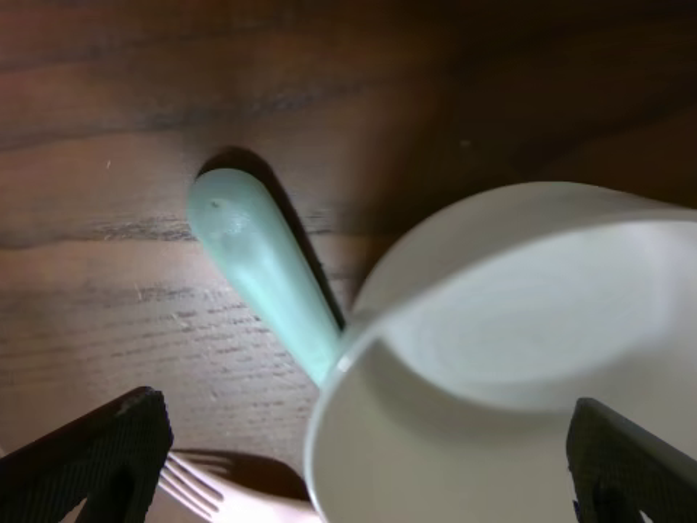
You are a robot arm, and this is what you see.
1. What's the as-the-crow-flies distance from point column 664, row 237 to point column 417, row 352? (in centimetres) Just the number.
7.5
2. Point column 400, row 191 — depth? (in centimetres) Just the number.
12.1
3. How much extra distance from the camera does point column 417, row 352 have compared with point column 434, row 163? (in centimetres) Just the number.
2.9
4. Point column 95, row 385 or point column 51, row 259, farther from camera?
point column 95, row 385
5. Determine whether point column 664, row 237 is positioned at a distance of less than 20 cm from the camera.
Yes.
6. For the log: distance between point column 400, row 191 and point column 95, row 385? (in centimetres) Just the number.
11.5
